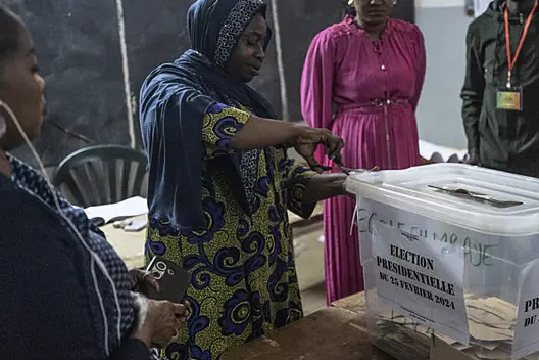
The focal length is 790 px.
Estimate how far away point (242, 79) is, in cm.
181.1
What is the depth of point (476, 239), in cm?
134.4
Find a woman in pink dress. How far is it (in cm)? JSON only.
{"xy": [362, 100], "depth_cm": 252.2}
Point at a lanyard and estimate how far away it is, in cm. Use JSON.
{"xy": [520, 41], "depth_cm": 258.1}
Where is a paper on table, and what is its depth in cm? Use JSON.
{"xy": [118, 210], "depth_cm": 282.9}
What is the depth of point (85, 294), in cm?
118.6
